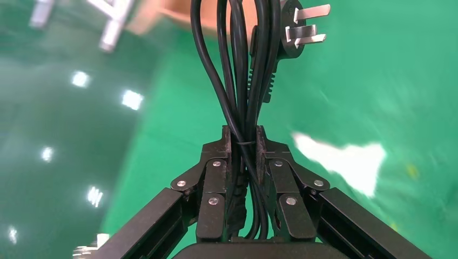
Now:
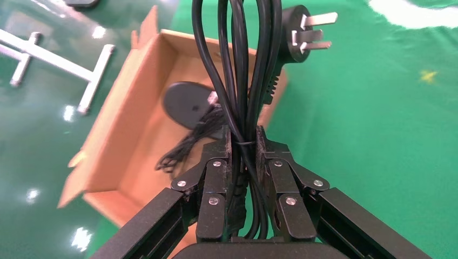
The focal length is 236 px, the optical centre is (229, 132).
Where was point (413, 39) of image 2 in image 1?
out of view
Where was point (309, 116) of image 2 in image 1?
out of view
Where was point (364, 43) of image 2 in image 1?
out of view
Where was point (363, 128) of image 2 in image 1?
out of view
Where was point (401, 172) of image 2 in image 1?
out of view
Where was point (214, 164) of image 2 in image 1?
on the gripper
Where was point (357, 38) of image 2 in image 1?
out of view
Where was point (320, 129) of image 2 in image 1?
out of view
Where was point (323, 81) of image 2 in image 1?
out of view
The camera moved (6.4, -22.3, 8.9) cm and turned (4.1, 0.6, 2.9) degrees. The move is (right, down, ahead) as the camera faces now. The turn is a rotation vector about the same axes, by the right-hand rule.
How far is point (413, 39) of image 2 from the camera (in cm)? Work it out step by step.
Same point in image 1: out of view, so can't triangulate
Depth ≈ 25.6 cm
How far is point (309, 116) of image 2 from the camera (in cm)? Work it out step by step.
Same point in image 1: out of view, so can't triangulate
Depth ≈ 28.3 cm
